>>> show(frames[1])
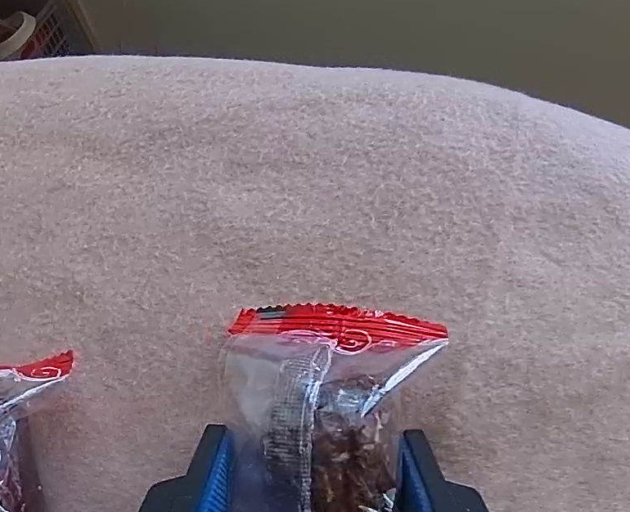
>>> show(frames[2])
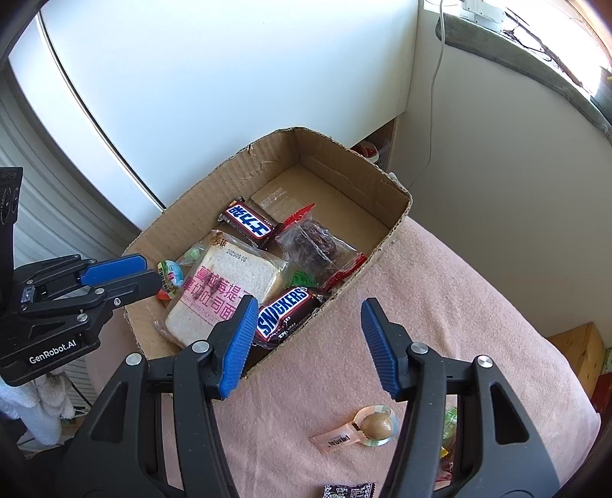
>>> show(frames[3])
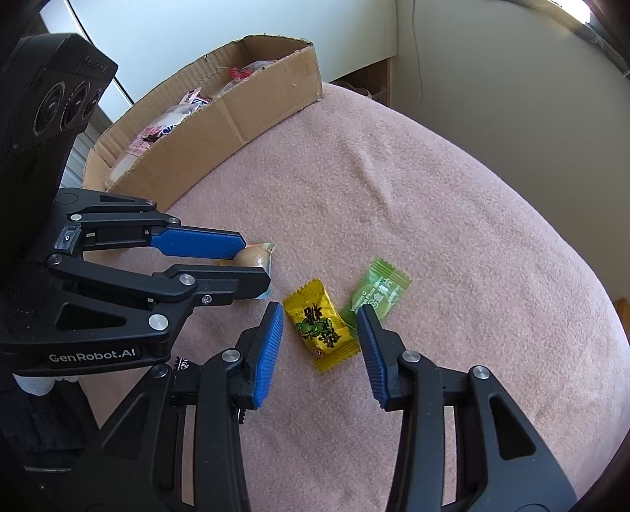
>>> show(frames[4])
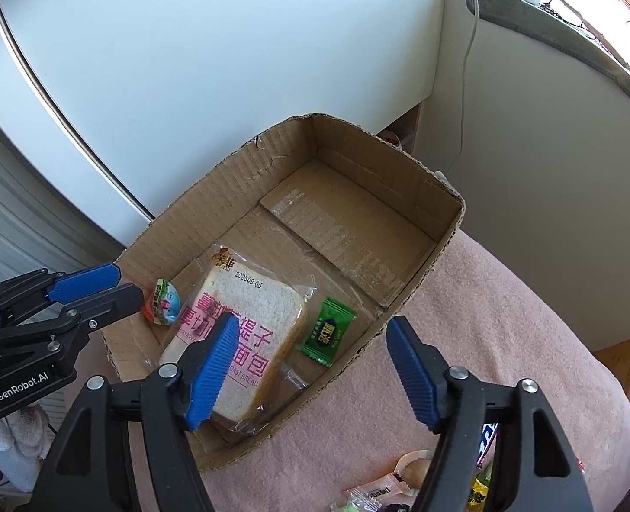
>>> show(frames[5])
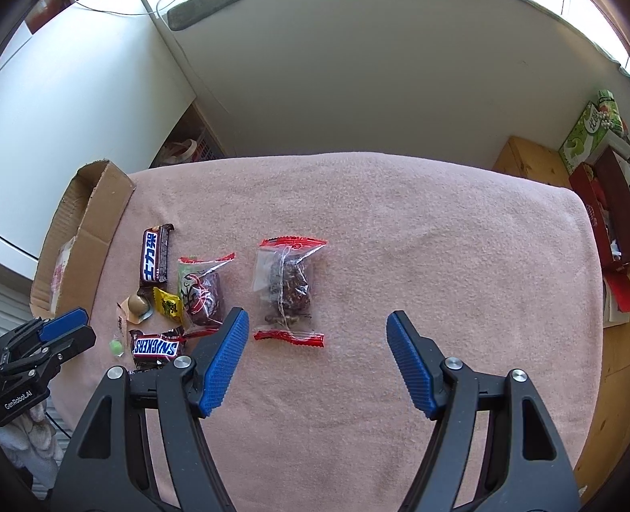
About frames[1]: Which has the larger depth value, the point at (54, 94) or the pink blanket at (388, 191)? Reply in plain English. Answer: The point at (54, 94) is more distant.
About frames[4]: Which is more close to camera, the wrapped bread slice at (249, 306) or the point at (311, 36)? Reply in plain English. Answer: The wrapped bread slice at (249, 306), by the look of it.
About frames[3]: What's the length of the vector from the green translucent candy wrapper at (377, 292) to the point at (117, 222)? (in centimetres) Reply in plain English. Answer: 14.8 cm
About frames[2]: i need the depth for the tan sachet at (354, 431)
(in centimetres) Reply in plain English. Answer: 14.3 cm.
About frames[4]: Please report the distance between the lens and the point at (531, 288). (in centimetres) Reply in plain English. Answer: It's roughly 60.7 cm from the lens.
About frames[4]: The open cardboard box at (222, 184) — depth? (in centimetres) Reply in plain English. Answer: About 21.3 cm from the camera.
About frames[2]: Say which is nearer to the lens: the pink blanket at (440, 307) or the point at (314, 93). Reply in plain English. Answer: The pink blanket at (440, 307) is closer to the camera.
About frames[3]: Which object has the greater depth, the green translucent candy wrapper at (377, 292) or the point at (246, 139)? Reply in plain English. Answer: The farther one is the point at (246, 139).
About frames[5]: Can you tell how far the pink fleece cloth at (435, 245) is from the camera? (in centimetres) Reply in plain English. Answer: 18.0 cm or so.
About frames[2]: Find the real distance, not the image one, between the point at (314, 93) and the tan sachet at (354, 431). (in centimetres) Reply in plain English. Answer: Around 42.0 cm, point to point.
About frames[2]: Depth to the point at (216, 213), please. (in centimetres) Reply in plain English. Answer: It's about 25.4 cm away.
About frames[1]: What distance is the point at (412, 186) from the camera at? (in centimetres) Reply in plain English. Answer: The depth is 14.6 cm.
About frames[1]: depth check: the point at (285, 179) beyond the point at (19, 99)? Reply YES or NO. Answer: NO
